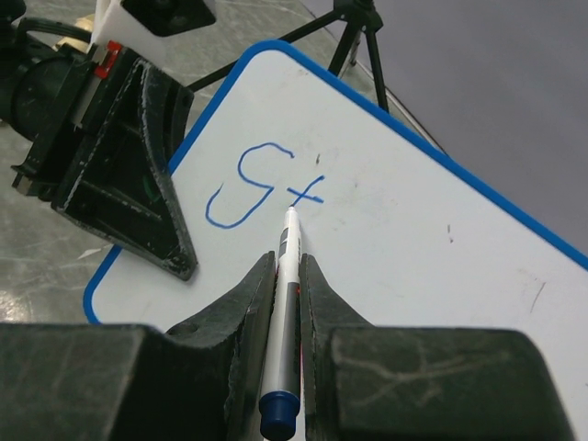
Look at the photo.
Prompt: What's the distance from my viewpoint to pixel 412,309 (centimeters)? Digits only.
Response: 20.3

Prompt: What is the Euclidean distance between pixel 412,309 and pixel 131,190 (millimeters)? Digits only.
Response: 174

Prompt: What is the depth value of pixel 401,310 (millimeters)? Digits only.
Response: 203

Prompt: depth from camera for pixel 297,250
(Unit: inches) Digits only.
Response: 6.3

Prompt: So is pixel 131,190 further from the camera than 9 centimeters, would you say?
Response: Yes.

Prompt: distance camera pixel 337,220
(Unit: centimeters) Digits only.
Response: 20.9

